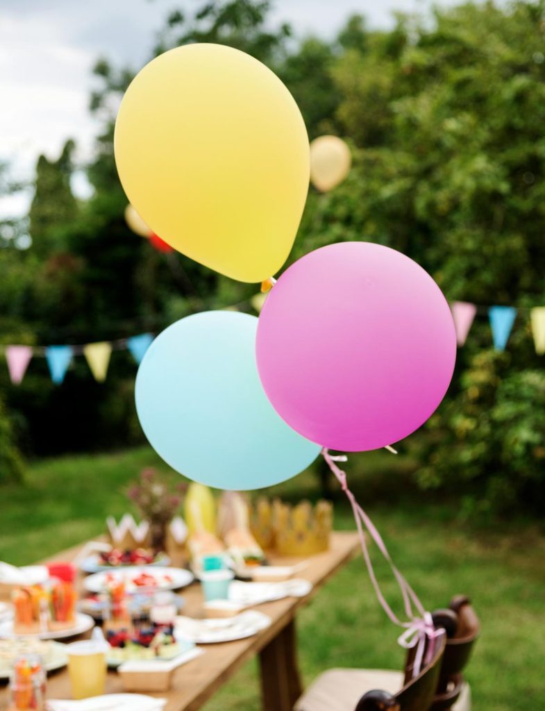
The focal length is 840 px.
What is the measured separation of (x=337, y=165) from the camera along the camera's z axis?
18.0 ft

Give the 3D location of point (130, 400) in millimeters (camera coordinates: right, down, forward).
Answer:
(-2031, 639, 11984)

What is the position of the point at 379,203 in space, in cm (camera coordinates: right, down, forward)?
(90, -128, 708)

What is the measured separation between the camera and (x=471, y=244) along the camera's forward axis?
6.13 m

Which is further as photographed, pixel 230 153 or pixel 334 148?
pixel 334 148

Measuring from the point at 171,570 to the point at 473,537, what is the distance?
4.29 m

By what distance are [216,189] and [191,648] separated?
4.22 ft

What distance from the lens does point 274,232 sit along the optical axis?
1555mm

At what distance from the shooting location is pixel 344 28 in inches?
635

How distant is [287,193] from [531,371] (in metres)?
4.61

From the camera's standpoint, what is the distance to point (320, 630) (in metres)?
4.66

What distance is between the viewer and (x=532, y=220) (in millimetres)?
6340

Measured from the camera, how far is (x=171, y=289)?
41.9 ft

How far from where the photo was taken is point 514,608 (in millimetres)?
4996

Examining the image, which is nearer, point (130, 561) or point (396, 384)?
point (396, 384)

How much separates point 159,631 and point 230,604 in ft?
1.35

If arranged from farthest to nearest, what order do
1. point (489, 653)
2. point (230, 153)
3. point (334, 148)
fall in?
point (334, 148)
point (489, 653)
point (230, 153)

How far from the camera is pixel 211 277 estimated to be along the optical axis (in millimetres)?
12039

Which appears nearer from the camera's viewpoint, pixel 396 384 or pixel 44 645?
pixel 396 384

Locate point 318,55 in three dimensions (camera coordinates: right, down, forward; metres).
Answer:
(0.75, -4.90, 13.73)

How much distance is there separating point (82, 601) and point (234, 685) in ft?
5.34

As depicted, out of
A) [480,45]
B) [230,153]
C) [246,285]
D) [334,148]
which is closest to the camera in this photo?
[230,153]

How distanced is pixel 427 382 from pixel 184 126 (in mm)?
626
